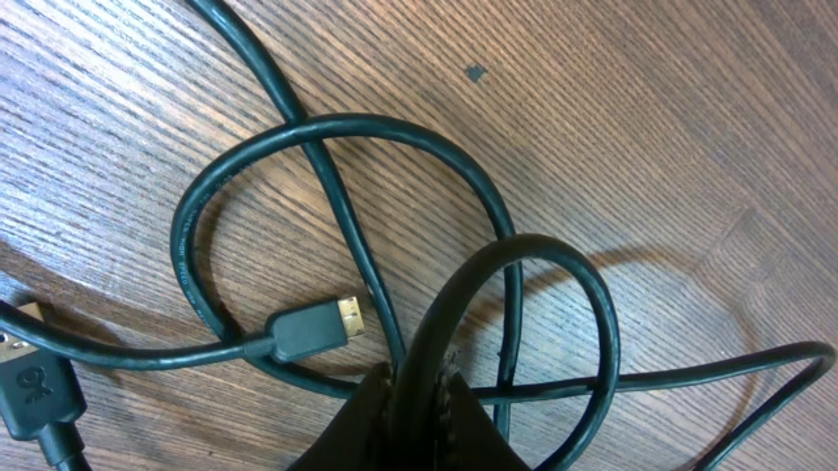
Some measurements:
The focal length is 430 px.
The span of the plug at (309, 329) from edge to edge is 1.4 cm.
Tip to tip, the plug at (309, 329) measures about 2.6 cm.
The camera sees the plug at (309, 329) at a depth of 12.4 cm.
